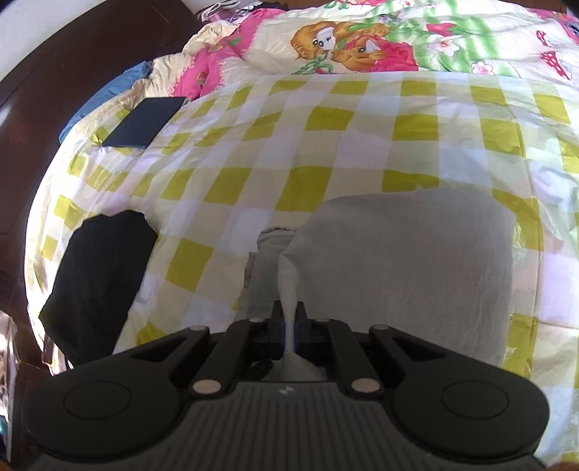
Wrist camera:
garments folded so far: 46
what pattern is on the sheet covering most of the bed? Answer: yellow and white checks
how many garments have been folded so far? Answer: 46 garments have been folded so far.
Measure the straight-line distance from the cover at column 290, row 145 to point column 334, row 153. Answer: About 0.067 m apart.
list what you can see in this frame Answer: A grey piece of cloth, a bed with a patterned sheet, a cartoon-print cover, a black item, a small dark rectangle and the black gripper.
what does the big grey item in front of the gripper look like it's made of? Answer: It looks like soft grey fabric.
